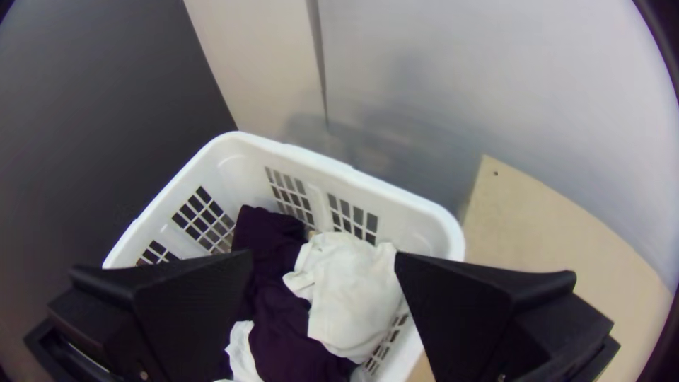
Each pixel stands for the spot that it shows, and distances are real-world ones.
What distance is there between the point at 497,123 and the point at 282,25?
502 millimetres

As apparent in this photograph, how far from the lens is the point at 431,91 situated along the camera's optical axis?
38.9cm

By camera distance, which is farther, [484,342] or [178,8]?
[178,8]

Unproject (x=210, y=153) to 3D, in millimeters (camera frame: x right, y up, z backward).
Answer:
(-190, 71, -380)

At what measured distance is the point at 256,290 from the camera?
349 millimetres

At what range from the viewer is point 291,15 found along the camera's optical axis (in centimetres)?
42.8

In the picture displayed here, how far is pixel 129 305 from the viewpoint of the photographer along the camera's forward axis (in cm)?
3.7

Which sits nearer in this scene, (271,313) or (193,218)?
(271,313)

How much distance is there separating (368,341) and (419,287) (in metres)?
0.230

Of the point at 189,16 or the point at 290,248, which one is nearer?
the point at 290,248

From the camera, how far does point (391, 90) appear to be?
442 mm

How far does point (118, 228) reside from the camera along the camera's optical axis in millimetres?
711

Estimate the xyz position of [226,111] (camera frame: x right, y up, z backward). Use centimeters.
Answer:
(-42.0, 37.0, -96.8)

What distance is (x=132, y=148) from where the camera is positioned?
675mm

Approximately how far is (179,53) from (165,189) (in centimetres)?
65.3

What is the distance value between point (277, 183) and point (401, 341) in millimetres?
295

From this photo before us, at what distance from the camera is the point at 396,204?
0.840 feet
